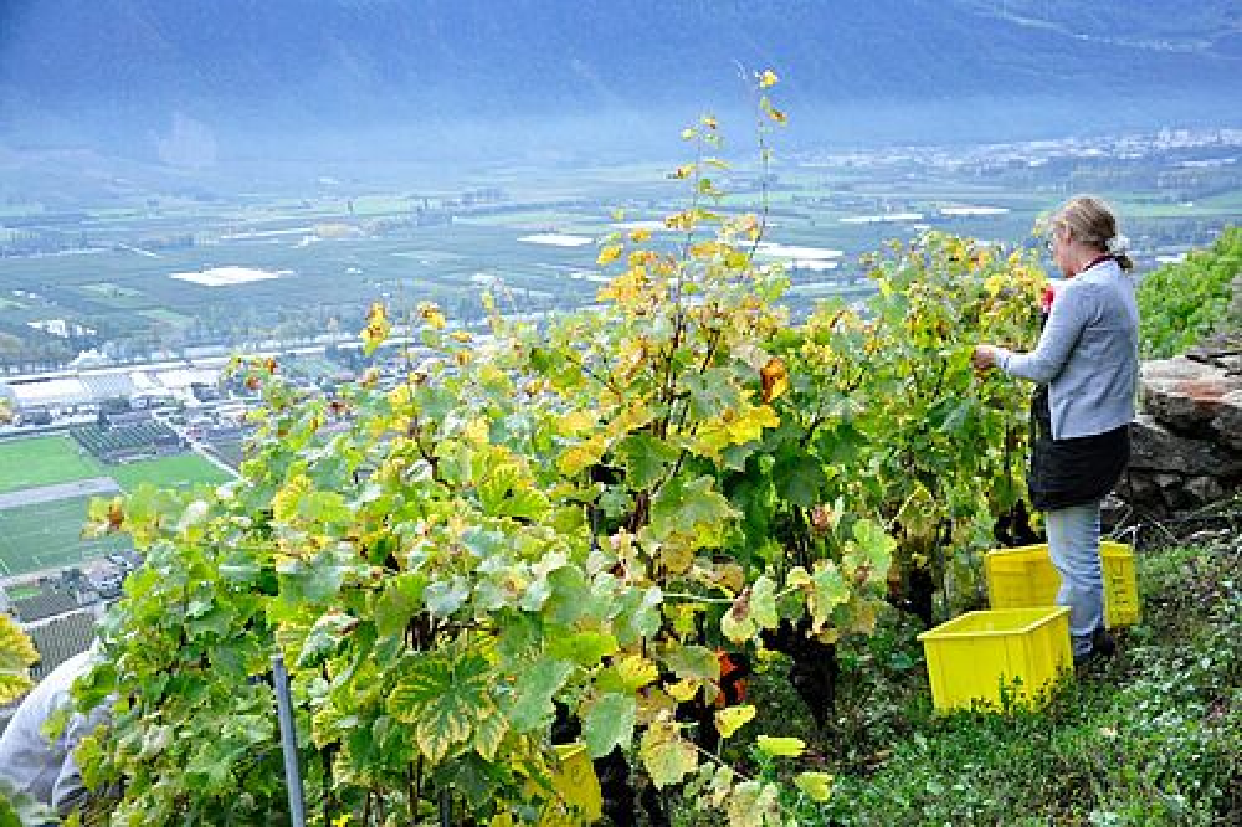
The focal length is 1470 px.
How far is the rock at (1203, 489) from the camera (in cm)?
659.8
